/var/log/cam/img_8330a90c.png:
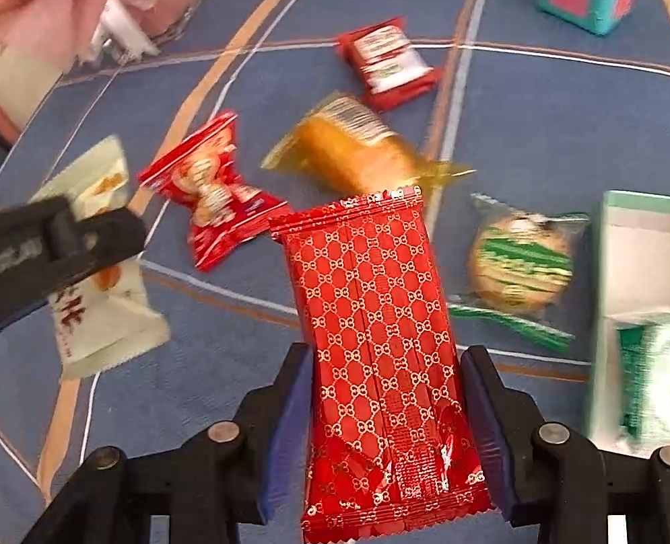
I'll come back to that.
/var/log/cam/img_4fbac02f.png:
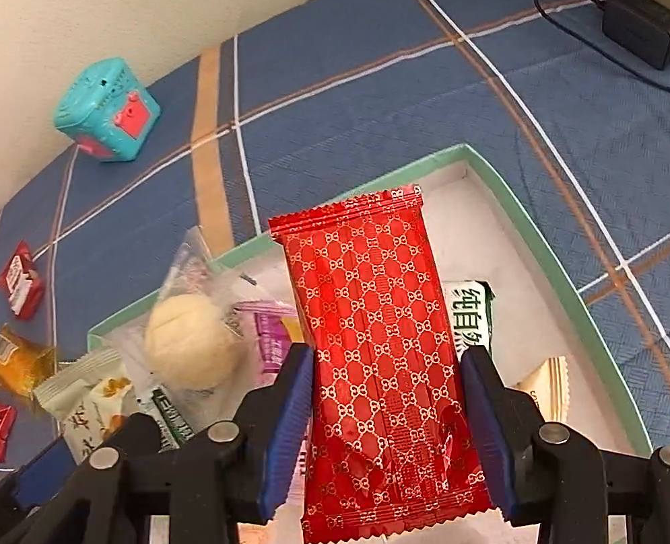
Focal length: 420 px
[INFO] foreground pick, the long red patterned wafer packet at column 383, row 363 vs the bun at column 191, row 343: The long red patterned wafer packet.
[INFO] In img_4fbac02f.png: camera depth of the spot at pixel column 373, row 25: 33.1 cm.
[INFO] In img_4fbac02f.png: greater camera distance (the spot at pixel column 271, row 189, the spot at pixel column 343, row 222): The spot at pixel column 271, row 189.
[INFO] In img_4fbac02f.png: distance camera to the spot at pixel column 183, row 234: 30.4 cm.
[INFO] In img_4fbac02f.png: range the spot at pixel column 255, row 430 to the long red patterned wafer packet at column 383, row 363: 4.4 cm.
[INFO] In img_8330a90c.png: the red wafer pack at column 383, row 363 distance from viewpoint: 11.4 cm.
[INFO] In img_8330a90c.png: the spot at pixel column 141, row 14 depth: 37.3 cm.
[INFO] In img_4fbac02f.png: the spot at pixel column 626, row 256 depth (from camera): 19.3 cm.
